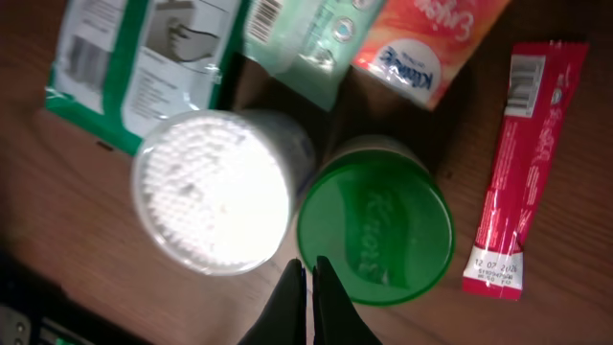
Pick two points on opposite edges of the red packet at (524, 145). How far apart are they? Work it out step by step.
True size ≈ 15.5 cm
Edge pixels: (484, 294), (552, 42)
Apparent size = sqrt((552 - 484)^2 + (294 - 42)^2) = 261 px
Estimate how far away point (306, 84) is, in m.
0.193
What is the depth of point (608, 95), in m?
0.169
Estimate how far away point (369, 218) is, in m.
0.128
